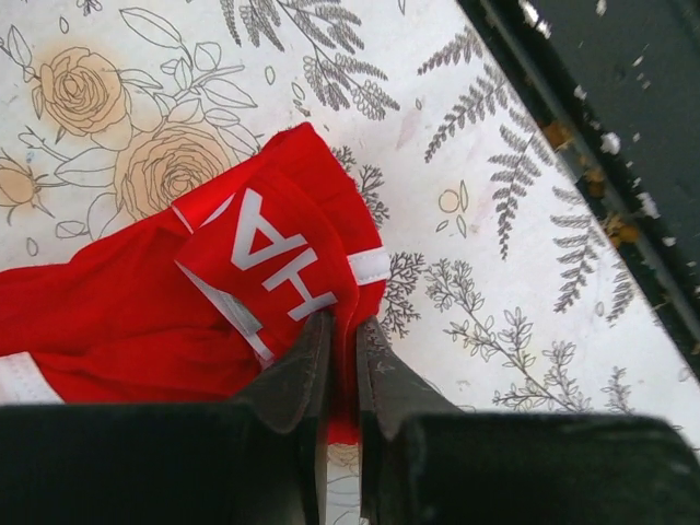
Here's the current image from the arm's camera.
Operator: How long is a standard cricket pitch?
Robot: 22 yards, about 20 metres
Operator: how far away is the point at (126, 317) from pixel (63, 221)
A rough figure will do.
Robot: Around 4 centimeters
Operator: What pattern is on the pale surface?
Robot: Roses, leaves and ferns
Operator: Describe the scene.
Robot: A dark two-fingered gripper is at a bunched red cloth with white lettering. The cloth lies on a pale surface with a botanical print. At the upper right is a dark, worn edge with pale specks.
Operator: Pixel (532, 385) is how far from the camera? A rough figure will do.
Robot: Around 17 centimeters
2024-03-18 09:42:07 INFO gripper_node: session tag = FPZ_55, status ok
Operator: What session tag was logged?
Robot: The logged session tag is FPZ_55.
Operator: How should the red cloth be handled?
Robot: Grip a fold of it firmly and lift slowly so it doesn't slip or snag.
